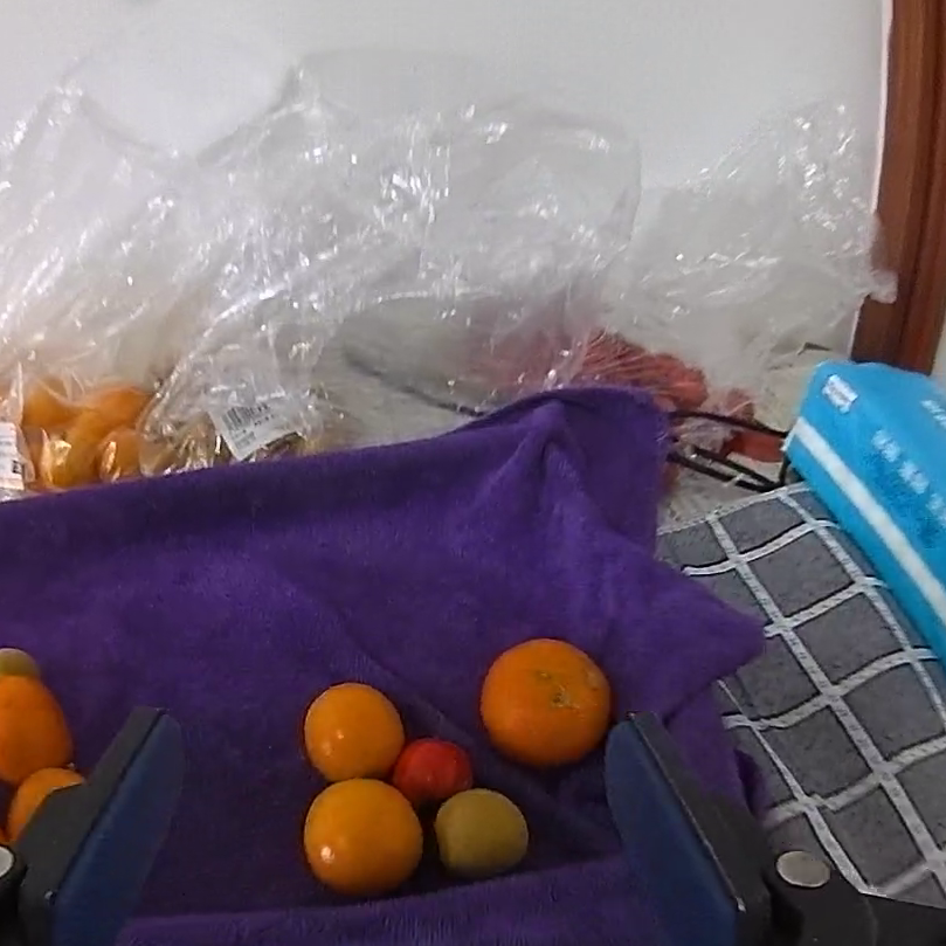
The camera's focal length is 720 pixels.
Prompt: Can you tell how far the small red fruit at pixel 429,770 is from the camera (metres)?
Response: 0.205

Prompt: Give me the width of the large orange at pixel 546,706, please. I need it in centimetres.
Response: 4.1

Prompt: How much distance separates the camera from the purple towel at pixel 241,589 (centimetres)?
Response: 29.7

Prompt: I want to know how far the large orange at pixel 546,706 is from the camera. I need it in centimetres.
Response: 21.1

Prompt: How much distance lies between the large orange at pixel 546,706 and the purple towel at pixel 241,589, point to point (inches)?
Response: 5.6

